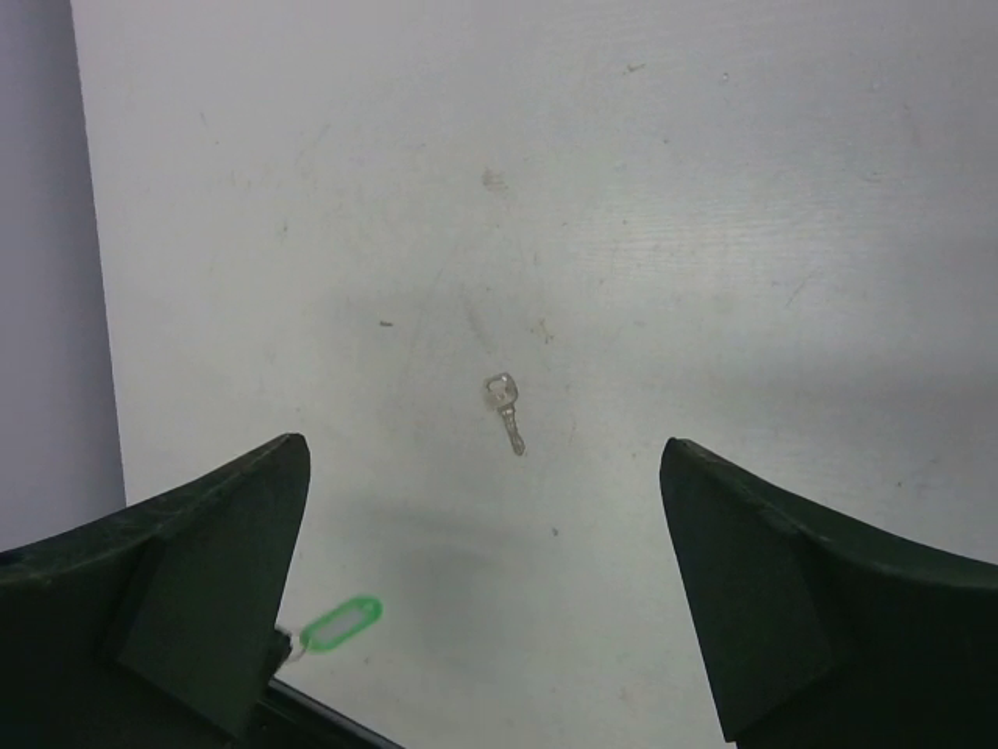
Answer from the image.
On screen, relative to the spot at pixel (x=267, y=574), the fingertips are higher.
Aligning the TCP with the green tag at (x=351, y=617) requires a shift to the left.
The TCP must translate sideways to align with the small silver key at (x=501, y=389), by 0.006 meters right.
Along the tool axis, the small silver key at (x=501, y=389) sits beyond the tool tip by 0.167 meters.
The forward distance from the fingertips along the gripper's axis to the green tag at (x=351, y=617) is 0.092 meters.
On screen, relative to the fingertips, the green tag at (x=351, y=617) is lower.
